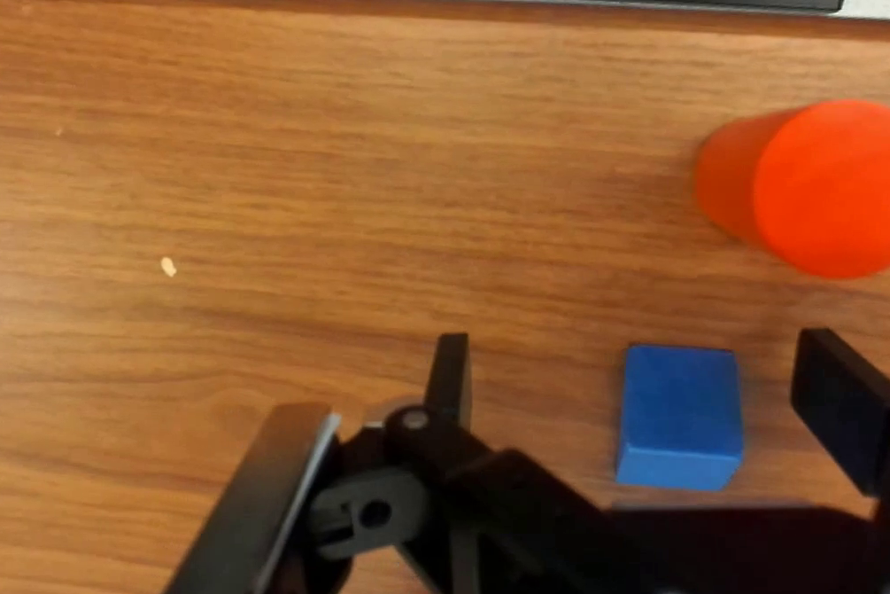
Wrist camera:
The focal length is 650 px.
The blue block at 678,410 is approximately 30 millimeters in width.
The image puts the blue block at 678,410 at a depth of 164 millimeters.
